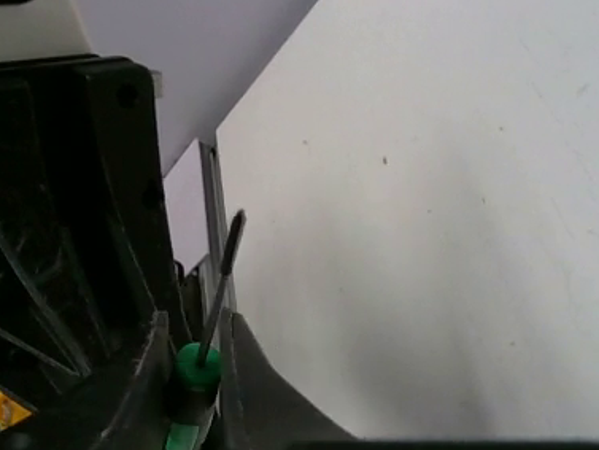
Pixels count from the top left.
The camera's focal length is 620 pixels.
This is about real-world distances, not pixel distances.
The straight-line distance between point (453, 161) and point (491, 399) is 16 centimeters.
The distance from the camera to point (453, 161) is 44 centimeters.
The estimated depth of point (561, 212) from the camera is 36 centimeters.
Looking at point (231, 293) and point (439, 301), what sits nearer the lens is point (439, 301).
The depth of point (266, 34) is 72 centimeters.
The camera is separated from point (491, 399) by 36 centimeters.
